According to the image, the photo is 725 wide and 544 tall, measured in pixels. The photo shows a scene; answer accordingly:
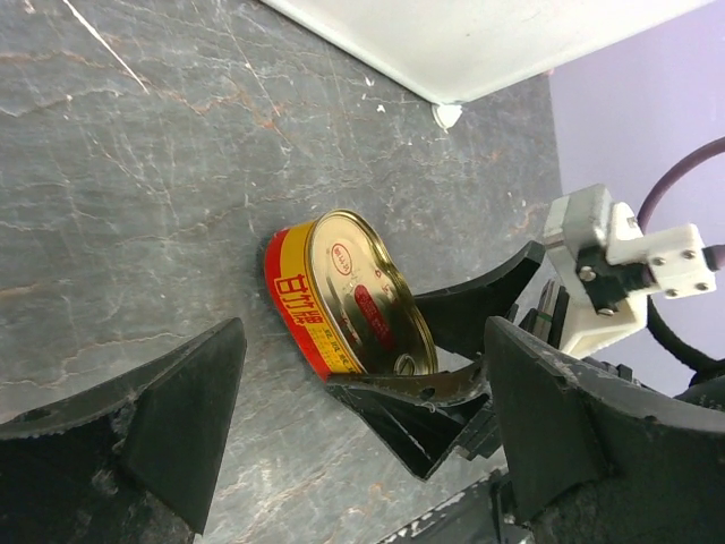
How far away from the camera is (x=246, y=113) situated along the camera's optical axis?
28.1 cm

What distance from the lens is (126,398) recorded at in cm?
8.3

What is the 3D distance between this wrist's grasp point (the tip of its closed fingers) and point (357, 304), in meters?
0.11

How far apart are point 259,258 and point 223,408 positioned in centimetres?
15.8

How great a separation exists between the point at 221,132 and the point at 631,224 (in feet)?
0.74

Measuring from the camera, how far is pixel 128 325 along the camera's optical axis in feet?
0.70

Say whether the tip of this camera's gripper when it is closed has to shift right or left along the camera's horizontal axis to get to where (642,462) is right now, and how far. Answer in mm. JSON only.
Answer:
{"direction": "right", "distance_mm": 41}

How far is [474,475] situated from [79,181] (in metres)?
0.41

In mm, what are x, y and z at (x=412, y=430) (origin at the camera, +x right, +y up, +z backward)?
(24, -86, -240)

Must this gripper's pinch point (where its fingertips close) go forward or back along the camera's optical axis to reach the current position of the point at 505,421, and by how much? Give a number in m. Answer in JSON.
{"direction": "back", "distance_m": 0.024}

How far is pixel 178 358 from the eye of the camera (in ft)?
0.35

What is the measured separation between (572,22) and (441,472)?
385 mm

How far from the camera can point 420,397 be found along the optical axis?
215mm

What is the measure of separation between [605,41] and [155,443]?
1.380 feet

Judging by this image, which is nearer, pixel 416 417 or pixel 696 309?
pixel 416 417

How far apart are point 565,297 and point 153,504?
202 millimetres

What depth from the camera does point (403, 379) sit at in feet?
0.77

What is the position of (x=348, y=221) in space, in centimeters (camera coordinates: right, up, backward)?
(-1.3, 3.0, -26.7)

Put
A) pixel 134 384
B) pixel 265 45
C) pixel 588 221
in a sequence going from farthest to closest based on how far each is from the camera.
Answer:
pixel 265 45, pixel 588 221, pixel 134 384

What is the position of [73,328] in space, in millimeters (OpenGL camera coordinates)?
(-132, -25, -195)

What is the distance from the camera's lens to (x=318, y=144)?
12.92 inches

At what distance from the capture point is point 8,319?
0.18 metres

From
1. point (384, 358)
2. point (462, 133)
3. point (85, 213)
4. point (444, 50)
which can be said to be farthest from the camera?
point (462, 133)

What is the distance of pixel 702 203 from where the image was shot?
66.5 cm

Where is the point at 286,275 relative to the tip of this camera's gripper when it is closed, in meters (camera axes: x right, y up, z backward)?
(-0.044, 0.017, -0.095)

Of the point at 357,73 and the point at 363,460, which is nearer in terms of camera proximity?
the point at 363,460

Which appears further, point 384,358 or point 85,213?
point 384,358
